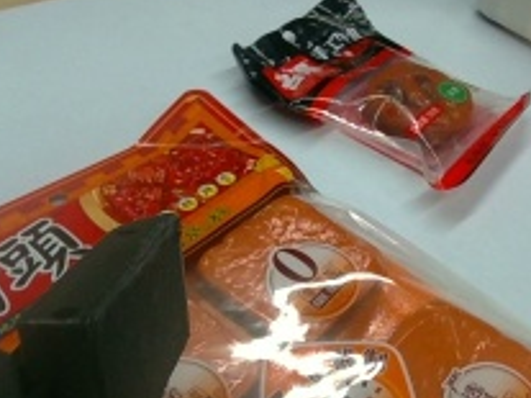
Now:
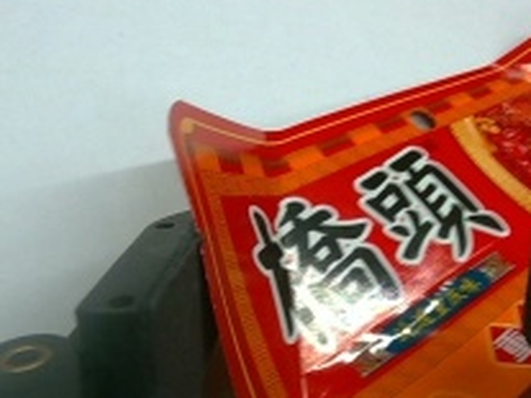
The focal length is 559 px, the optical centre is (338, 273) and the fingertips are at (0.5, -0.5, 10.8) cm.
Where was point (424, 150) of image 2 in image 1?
[51, 218]
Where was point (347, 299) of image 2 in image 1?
out of view
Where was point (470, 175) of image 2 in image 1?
[81, 226]
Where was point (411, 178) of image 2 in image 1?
[35, 238]
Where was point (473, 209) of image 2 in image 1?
[75, 246]
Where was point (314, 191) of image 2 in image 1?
out of view
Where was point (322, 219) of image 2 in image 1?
out of view
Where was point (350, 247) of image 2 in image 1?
out of view
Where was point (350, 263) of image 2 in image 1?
out of view
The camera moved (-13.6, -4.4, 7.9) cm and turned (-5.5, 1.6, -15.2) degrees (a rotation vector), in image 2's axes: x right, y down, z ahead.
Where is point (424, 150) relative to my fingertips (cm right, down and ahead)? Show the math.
In image 1: (51, 218)
Lens distortion: small
Without the rotation = (51, 218) rotated by (5.5, -1.6, 15.2) degrees = (58, 84)
Parallax in x = 58 - 424 = -366 px
Pixels from centre = 58 - 338 = -280 px
Depth = (focal length * move right - pixels from centre * move ahead) / parallax = (559 * (-13.6) - (-280) * 7.9) / (-366) = (-7602.4 - (-2212)) / (-366) = -5390.4 / (-366) = 14.7 cm
Right of the camera = (x - centre x) * depth / focal length = (424 - 338) * 14.7 / 559 = 2.3 cm
Down from the camera = (y - centre y) * depth / focal length = (150 - 273) * 14.7 / 559 = -3.2 cm
Offset = (right, down, depth) - fingertips = (2.3, -3.2, 14.7) - (0.5, -0.5, 10.8) = (1.8, -2.7, 3.9) cm
Is that point where the fingertips would close? no
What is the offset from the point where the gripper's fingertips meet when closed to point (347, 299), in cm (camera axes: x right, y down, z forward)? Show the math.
In image 1: out of view, so can't triangulate
Depth ~ 11.4 cm
Right of the camera = (x - centre x) * depth / focal length = (347 - 338) * 11.4 / 559 = 0.2 cm
Down from the camera = (y - centre y) * depth / focal length = (299 - 273) * 11.4 / 559 = 0.5 cm
Offset = (right, down, depth) - fingertips = (0.2, 0.5, 11.4) - (0.5, -0.5, 10.8) = (-0.3, 1.0, 0.6) cm
Is that point where the fingertips would close? maybe
